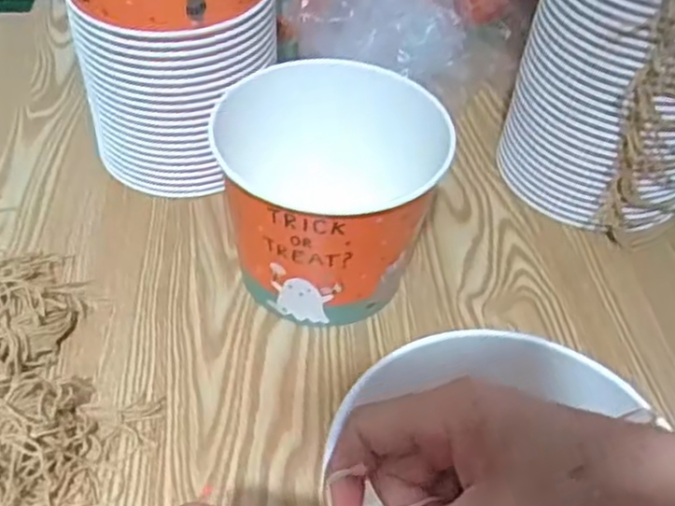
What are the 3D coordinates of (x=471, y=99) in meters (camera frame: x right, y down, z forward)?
(0.139, -0.161, 0.769)

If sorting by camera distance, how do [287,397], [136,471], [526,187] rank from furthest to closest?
1. [526,187]
2. [287,397]
3. [136,471]

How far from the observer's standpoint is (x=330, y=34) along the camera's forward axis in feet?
2.41

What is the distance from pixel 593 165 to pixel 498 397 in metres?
0.38

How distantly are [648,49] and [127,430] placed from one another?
0.43 metres

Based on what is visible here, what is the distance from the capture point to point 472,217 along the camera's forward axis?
638 millimetres

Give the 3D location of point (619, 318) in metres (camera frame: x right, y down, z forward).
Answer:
(0.215, 0.050, 0.569)

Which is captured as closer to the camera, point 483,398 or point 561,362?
point 483,398

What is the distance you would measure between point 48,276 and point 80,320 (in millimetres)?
50

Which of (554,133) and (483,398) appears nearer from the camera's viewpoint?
(483,398)

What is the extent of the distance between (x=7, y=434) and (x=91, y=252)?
0.646 ft

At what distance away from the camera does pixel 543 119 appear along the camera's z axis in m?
0.62

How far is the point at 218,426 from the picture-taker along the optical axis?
47.8cm

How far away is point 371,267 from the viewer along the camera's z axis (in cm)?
49.5

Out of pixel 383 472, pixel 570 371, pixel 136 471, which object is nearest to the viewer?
pixel 383 472

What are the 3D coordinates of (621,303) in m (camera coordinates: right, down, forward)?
(0.221, 0.040, 0.580)

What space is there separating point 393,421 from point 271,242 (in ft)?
0.72

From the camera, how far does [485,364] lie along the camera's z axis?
36.6cm

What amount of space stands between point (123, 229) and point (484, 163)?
332 mm

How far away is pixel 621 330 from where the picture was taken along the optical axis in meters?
0.56

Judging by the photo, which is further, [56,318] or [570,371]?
[56,318]

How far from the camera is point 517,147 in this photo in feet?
2.15

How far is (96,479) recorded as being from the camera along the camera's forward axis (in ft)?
1.46
